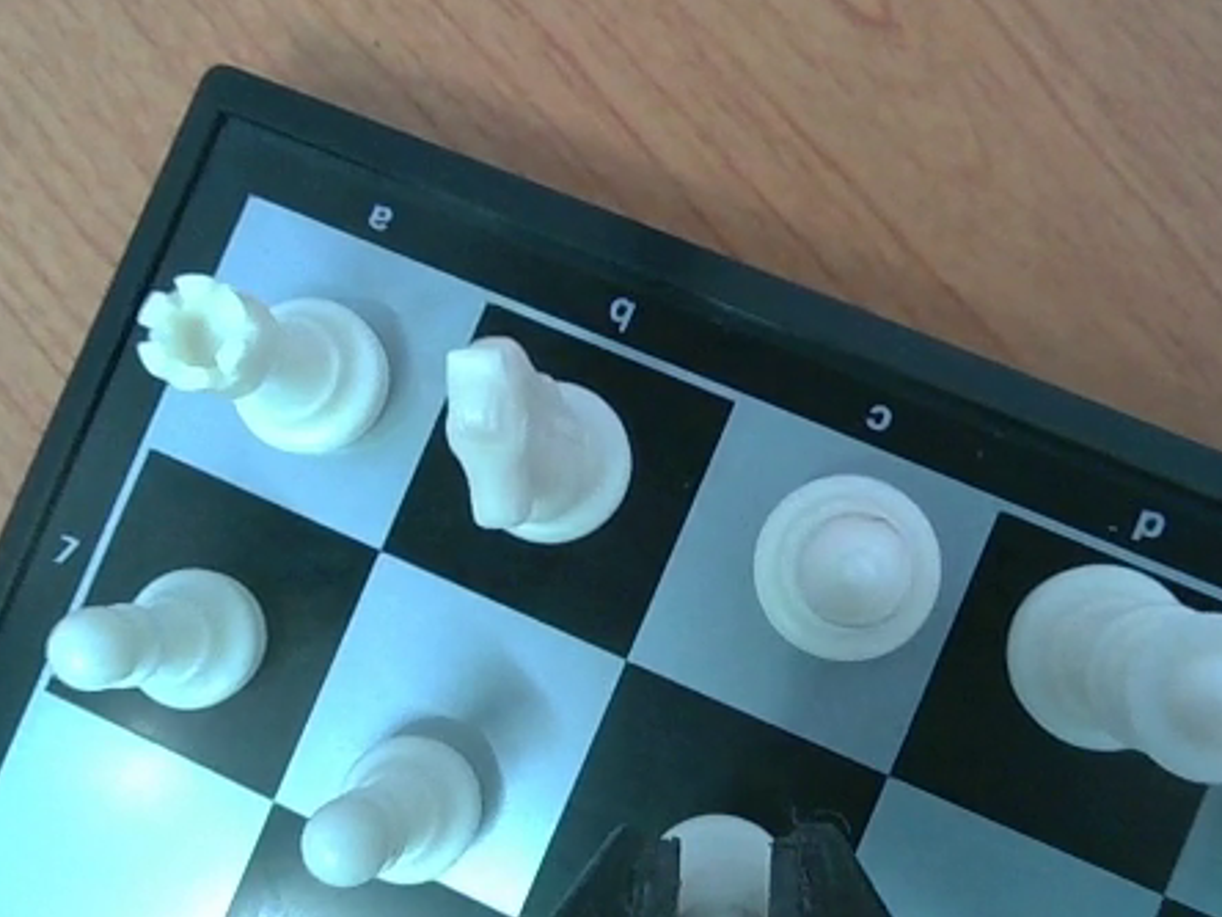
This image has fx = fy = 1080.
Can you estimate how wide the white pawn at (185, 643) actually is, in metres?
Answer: 0.013 m
